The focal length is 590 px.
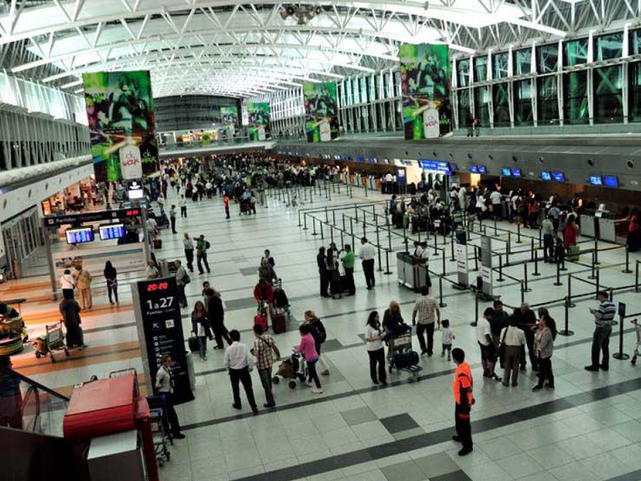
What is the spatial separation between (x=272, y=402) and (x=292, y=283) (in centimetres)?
787

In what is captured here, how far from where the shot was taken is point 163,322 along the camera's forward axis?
392 inches

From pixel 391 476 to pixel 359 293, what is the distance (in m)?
8.50

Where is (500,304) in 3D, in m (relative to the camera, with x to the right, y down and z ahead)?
(3.09, 1.11, 10.14)

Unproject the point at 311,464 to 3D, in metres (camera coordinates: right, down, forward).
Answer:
(-0.11, 2.94, 7.81)

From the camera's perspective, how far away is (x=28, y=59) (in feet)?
104

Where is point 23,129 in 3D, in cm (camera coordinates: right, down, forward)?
(-1320, -494, 2680)

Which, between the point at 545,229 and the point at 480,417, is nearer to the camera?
the point at 480,417

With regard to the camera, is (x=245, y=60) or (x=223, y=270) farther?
(x=245, y=60)

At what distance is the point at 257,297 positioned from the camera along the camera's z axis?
44.5 feet

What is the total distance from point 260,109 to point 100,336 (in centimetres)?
5385

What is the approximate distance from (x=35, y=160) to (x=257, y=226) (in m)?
11.2

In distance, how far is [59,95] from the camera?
128 ft

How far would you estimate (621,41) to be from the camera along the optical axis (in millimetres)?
24409

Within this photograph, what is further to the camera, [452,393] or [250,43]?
[250,43]

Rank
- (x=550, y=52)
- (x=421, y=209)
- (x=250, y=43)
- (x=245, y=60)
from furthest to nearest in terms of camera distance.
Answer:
(x=245, y=60) → (x=250, y=43) → (x=550, y=52) → (x=421, y=209)

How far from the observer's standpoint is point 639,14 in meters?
22.9

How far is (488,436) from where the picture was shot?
8.10 meters

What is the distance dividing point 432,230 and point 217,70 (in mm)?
52123

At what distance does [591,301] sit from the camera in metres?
13.6

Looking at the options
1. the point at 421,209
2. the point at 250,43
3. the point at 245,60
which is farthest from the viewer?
the point at 245,60

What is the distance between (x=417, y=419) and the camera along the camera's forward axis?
8760mm

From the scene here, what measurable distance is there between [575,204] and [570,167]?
243 cm
